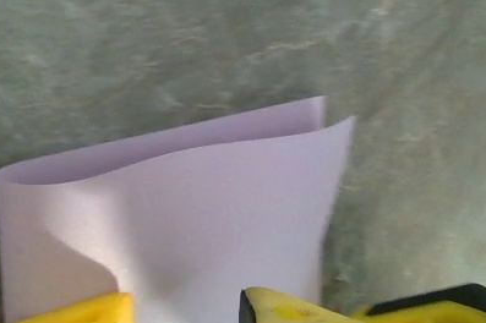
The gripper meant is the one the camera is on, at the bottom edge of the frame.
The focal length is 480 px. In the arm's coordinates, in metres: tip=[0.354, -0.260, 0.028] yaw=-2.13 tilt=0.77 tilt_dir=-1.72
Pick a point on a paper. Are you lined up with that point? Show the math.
Paper: at (186, 215)
Where the gripper would land, going straight down: (147, 294)
Offset right in the picture ~ 0.011 m
Offset up in the picture ~ 0.014 m
Picture right, in the arm's axes = (cos(yaw), sin(yaw)) = (cos(-2.13), sin(-2.13)) = (-0.531, -0.848)
Picture up, in the arm's axes = (-sin(yaw), cos(yaw)) = (0.848, -0.531)
Move = offset right * picture right + offset up * picture up = 0.011 * (-0.531, -0.848) + 0.014 * (0.848, -0.531) = (0.006, -0.017) m
New position = tip + move = (0.354, -0.260) + (0.006, -0.017) = (0.360, -0.277) m
Distance to move = sqrt(0.006**2 + (-0.017)**2) = 0.018 m
Lined up (within 0.02 m)? 0.018 < 0.02, so yes
